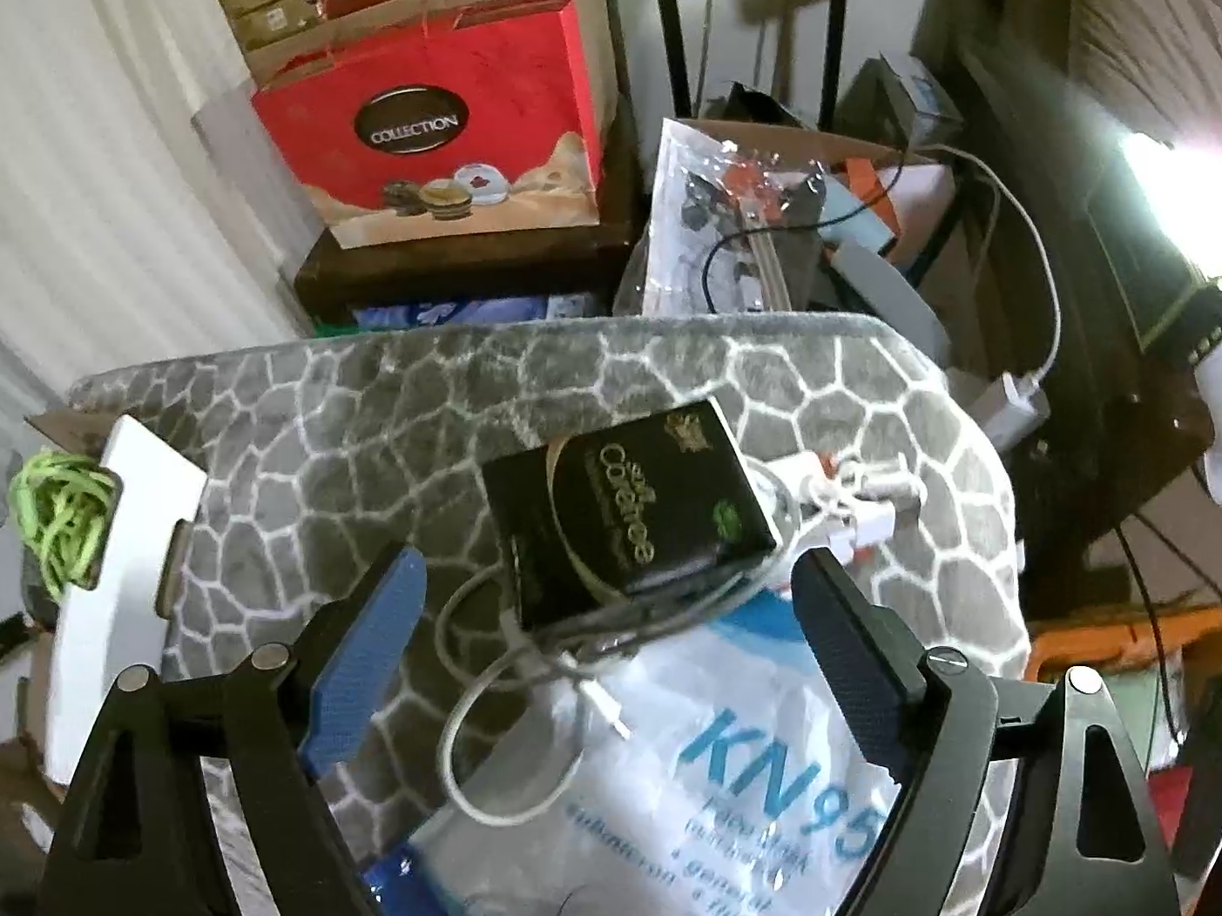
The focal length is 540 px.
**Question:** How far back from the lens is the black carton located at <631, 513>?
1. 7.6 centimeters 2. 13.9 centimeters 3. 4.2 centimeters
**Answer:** 2

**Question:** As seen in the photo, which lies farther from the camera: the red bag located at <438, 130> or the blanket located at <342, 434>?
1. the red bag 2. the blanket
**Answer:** 1

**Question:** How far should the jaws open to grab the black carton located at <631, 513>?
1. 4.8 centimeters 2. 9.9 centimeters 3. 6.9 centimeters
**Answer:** 3

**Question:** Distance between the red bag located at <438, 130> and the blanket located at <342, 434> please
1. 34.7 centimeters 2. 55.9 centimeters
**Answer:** 1

